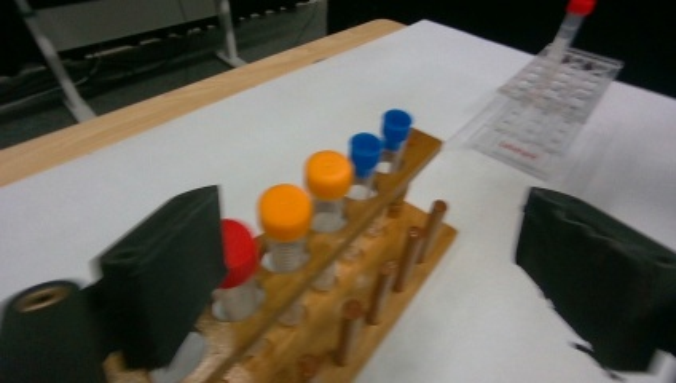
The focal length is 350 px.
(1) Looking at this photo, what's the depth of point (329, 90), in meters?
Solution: 0.451 meters
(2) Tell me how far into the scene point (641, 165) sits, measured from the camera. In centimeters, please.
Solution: 36.8 centimeters
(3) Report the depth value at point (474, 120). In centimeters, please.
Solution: 41.7 centimeters
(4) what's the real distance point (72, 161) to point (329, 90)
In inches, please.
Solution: 11.5 inches
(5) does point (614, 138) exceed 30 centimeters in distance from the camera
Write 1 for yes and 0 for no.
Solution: 1
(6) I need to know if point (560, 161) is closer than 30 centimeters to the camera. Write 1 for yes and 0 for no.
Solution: 0
